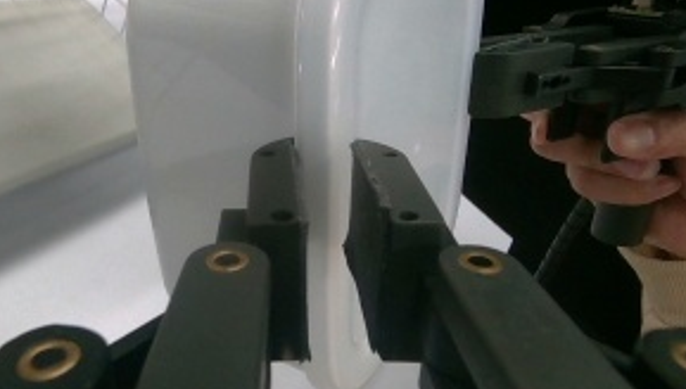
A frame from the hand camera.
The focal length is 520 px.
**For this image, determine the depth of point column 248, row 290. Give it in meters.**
0.068 meters.

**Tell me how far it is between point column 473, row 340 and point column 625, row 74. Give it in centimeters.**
15.9 centimeters.

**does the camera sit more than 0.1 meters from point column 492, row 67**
Yes.

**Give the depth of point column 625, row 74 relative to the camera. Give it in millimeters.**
188 millimeters.

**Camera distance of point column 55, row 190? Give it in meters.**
0.317 meters.

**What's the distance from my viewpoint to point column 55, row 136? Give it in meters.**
0.326 meters.

